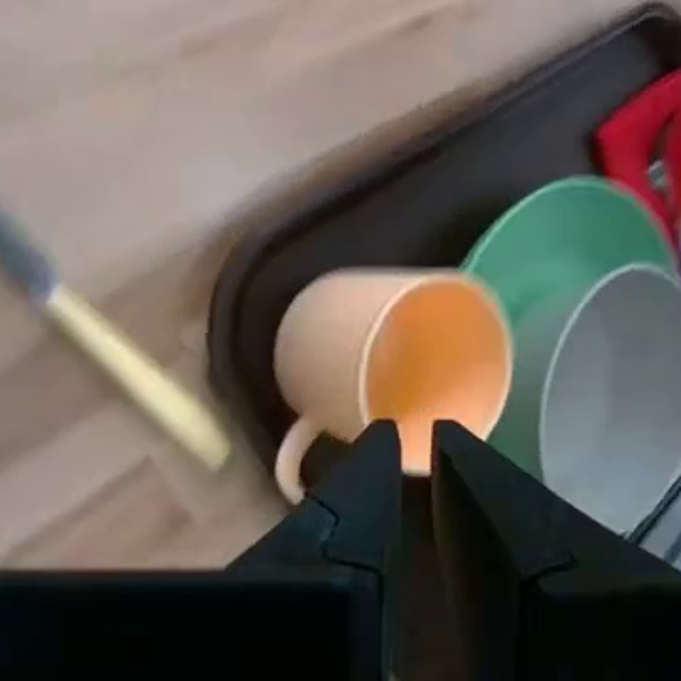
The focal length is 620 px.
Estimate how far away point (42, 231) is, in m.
0.252
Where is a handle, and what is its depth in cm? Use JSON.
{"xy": [161, 398], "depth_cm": 27.6}
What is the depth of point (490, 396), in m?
0.284
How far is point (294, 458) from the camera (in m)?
0.296
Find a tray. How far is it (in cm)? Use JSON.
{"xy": [405, 216], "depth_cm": 35.2}
